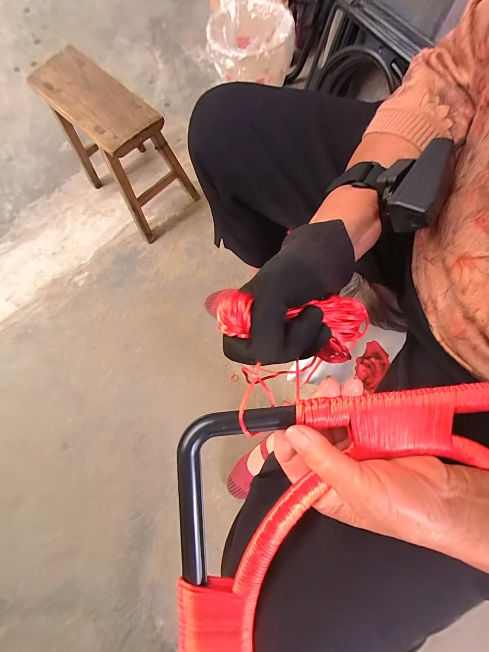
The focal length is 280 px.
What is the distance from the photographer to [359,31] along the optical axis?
607mm

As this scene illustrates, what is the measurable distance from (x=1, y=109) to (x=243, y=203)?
1.197m

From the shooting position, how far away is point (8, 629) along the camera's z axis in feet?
1.985

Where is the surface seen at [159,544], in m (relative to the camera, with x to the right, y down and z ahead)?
(-0.195, 0.502, 0.646)

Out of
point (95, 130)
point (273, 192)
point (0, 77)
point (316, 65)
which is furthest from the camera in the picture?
point (0, 77)

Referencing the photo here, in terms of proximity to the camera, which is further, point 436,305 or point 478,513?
point 436,305

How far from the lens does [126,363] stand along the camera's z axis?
2.499ft

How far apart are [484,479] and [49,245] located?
1057 mm

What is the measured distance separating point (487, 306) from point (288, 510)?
0.216m

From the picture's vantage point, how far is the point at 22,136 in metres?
0.993

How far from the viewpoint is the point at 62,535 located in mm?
655

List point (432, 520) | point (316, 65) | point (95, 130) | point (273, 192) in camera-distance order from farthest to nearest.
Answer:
point (316, 65), point (95, 130), point (273, 192), point (432, 520)

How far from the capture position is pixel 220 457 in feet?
2.299

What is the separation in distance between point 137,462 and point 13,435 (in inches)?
12.78

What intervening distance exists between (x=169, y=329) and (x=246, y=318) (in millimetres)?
627

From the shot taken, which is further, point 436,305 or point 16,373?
point 16,373

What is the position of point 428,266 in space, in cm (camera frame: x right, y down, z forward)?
(17.3, -5.6, 26.5)

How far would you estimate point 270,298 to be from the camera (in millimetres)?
204

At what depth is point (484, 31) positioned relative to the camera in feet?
0.661

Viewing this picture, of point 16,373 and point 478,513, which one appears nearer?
point 478,513

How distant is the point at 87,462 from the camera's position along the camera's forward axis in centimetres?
70.1

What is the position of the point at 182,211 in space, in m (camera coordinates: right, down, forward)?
(-0.187, -0.343, 0.847)

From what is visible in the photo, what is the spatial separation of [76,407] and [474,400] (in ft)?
2.660
